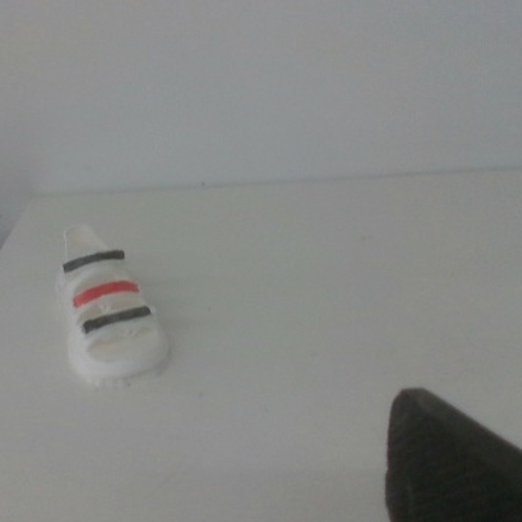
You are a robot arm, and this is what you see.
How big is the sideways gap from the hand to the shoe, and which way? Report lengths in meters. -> left: 0.04 m
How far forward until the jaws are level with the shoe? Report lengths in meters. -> 0.28 m
